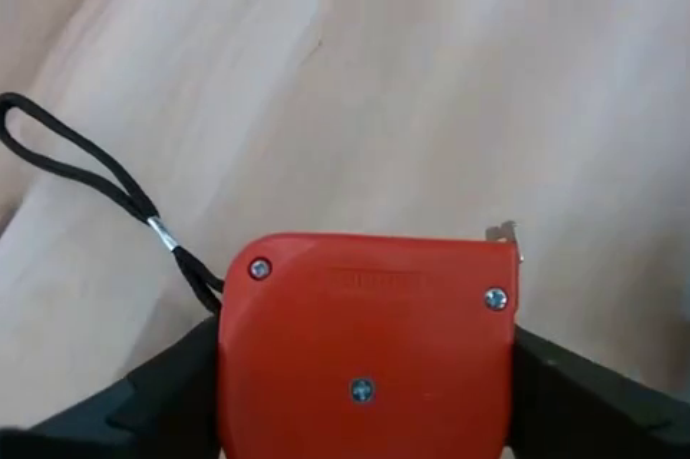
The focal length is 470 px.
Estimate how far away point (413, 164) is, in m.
0.133
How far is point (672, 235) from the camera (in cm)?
13.8
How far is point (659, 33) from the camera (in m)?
0.147
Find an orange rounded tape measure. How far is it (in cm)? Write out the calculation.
Pixel: (367, 337)
Opposite edges: (218, 371), (510, 381)
Span in pixels = √((510 − 218)² + (381 − 371)²) = 292 px
True span ≈ 5.6 cm
Distance = focal length × true span / span in pixels = 470 × 5.6 / 292 = 9.0 cm
